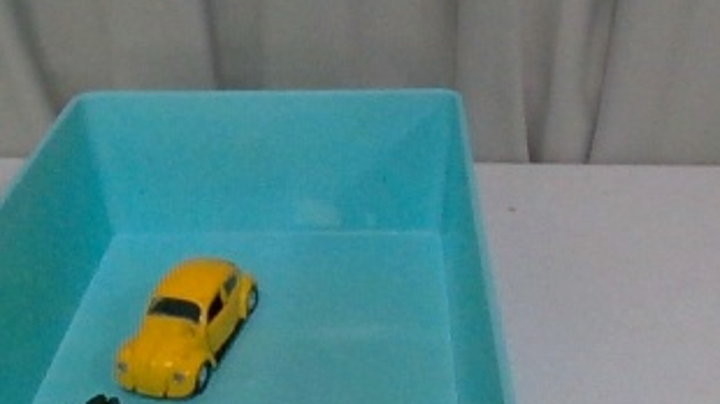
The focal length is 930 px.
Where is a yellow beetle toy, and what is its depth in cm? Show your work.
Pixel: (189, 326)
Endpoints: (143, 396), (226, 262)
Span in the image = sqrt((226 - 143)**2 + (396 - 262)**2) = 158 px
Actual span ~ 8.2 cm
Depth = focal length * actual span / span in the image = 930 * 8.2 / 158 = 48.3 cm
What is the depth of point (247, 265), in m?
0.582
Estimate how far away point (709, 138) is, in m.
0.615
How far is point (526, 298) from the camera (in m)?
0.571
